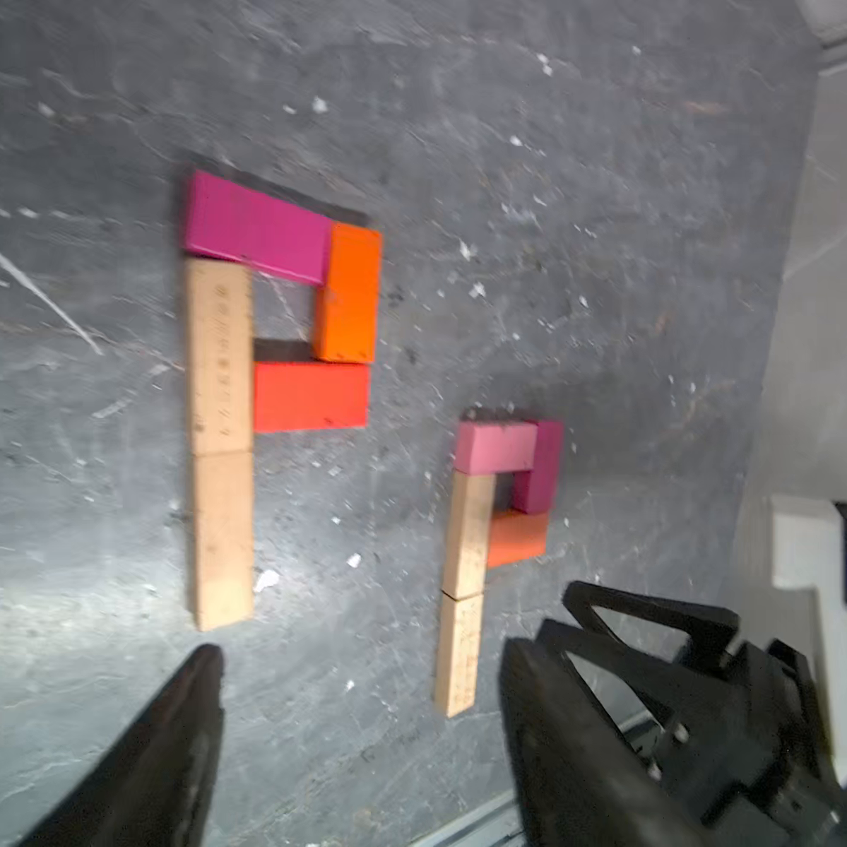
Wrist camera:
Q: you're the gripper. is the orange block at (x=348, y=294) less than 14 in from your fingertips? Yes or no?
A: Yes.
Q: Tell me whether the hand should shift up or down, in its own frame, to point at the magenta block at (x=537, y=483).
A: Down.
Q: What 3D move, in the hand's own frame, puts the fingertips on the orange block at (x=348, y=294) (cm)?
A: Left by 0.7 cm / up by 3.0 cm / forward by 16.0 cm.
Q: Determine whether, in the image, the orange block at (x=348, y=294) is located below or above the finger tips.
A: Above.
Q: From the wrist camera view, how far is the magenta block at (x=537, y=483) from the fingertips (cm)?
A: 26.1 cm.
